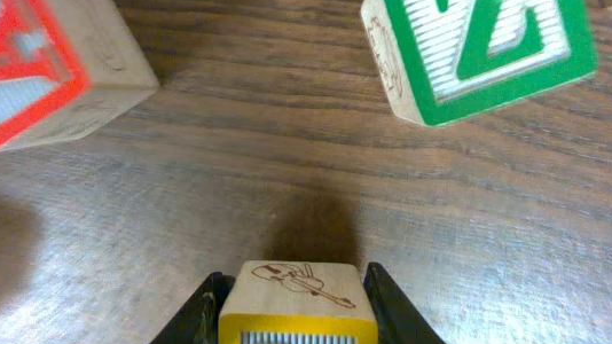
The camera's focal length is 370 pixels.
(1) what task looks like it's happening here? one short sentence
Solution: The gripper is picking up or moving a toy block over a wooden surface.
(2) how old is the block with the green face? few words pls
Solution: Can't tell from the photo
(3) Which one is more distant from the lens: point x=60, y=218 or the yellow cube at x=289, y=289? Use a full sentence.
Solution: When point x=60, y=218 and the yellow cube at x=289, y=289 are compared by camera distance, the farther is point x=60, y=218.
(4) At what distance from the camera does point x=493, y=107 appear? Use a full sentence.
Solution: The distance between the camera and point x=493, y=107 comes out to 6.7 cm.
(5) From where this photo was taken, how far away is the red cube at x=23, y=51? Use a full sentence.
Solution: In this image, the depth of the red cube at x=23, y=51 is roughly 7.2 cm.
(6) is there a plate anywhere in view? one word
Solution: No
